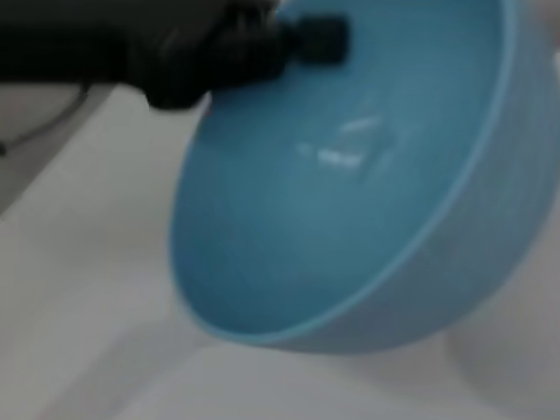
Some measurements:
Q1. camera-to-spot at pixel (34,389) minus camera-to-spot at pixel (13,55)? Answer in a sentence.
A1. The distance from the camera to the spot at pixel (34,389) minus the distance to the spot at pixel (13,55) comes out to 215 millimeters.

Q2. With the spot at pixel (88,399) as zero, what's the depth of the spot at pixel (69,183)? Answer in a sentence.
A2. How much farther the spot at pixel (69,183) is than the spot at pixel (88,399) from the camera: 238 millimeters.

Q3. The spot at pixel (70,252) or the spot at pixel (298,393): which one is farther away from the camera? Answer in a sentence.
A3. Between the spot at pixel (70,252) and the spot at pixel (298,393), the one lying at greater depth is the spot at pixel (70,252).

